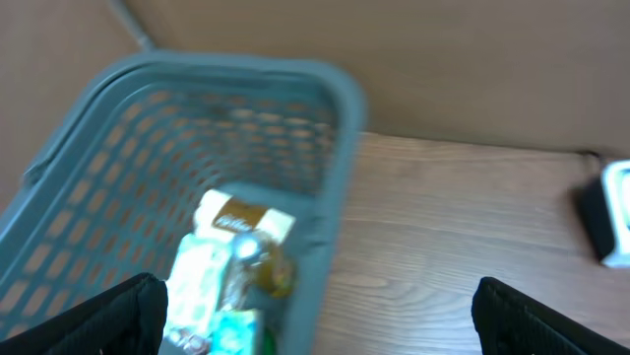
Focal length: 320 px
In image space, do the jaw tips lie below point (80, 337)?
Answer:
no
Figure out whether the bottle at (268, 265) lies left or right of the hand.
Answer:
left
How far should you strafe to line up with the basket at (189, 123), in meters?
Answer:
left 0.168
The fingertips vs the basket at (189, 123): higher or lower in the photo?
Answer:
lower
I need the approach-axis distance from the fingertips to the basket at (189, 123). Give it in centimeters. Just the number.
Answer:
34.1
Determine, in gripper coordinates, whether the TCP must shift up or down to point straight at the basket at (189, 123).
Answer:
down
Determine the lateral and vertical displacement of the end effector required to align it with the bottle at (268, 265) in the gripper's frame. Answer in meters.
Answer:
left 0.054 and down 0.178
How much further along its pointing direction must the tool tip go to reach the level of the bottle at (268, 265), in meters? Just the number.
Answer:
0.212
